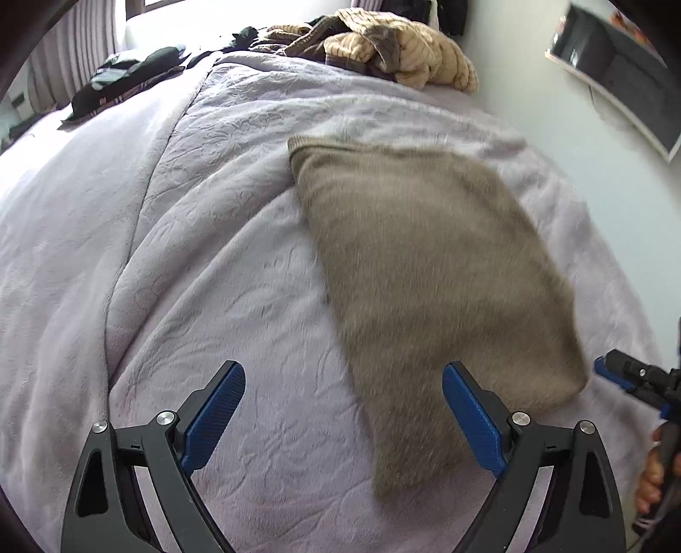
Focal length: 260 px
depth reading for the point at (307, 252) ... 20.2 centimetres
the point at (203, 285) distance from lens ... 16.9 centimetres
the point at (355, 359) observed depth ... 14.2 centimetres
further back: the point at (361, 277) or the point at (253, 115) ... the point at (253, 115)
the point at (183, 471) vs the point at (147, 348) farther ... the point at (147, 348)
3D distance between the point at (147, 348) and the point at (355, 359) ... 14.1 centimetres
